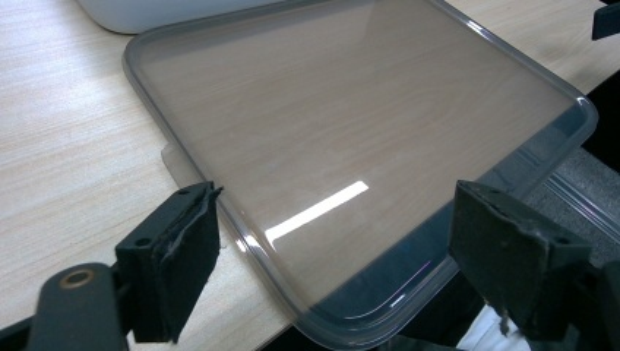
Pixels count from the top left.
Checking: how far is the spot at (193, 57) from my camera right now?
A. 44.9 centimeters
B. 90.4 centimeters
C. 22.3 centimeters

C. 22.3 centimeters

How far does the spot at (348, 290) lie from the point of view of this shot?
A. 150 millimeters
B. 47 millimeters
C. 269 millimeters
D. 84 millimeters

A. 150 millimeters

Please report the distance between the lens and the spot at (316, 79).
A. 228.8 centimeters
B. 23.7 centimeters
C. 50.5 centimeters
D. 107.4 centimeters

B. 23.7 centimeters

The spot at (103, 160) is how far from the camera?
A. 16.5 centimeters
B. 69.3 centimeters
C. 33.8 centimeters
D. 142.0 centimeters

A. 16.5 centimeters

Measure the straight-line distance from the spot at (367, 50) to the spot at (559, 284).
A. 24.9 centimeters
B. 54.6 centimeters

A. 24.9 centimeters

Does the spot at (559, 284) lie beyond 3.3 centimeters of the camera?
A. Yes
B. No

A. Yes

